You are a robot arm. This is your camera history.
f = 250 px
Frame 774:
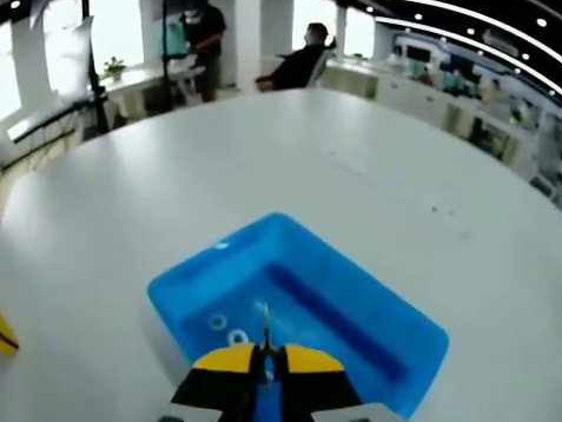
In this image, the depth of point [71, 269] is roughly 19.9 cm.
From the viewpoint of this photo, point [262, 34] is 292.0 cm away.
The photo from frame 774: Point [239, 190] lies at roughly 32.8 cm from the camera.
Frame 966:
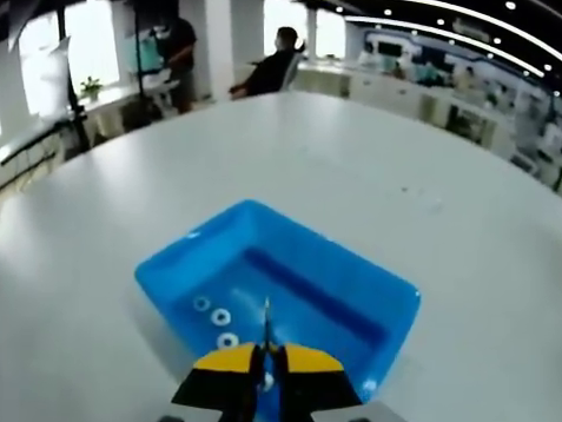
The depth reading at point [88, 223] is 28.0 cm.
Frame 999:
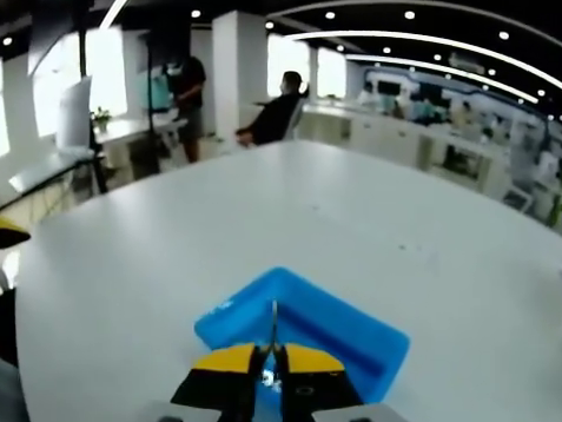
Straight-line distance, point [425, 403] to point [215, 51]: 423.7 cm.
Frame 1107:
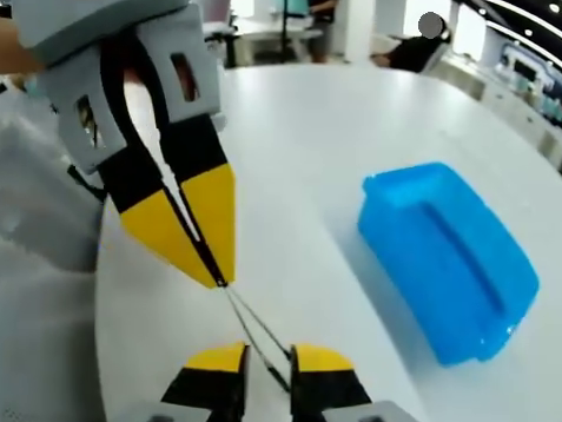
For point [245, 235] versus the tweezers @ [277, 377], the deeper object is point [245, 235].
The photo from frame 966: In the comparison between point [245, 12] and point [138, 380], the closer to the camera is point [138, 380].
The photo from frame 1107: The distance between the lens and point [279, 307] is 17.6 cm.
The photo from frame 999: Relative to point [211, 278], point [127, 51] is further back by 238.3 cm.
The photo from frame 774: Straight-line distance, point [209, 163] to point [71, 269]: 26.0 cm.
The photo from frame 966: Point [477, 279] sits 21.4 cm from the camera.
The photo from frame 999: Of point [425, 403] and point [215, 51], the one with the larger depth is point [215, 51].
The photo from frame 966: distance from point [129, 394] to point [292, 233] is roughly 18.8 cm
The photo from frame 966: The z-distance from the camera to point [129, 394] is 12.2 cm.
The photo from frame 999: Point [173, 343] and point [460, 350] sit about 34.9 cm from each other.
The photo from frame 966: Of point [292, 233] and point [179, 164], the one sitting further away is point [179, 164].
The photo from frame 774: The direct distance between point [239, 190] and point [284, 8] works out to 392.2 cm.
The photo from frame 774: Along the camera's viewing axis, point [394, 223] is 29.4 cm out.
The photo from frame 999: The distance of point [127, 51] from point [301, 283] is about 424.8 cm.
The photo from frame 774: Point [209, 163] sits 38.5 cm from the camera.
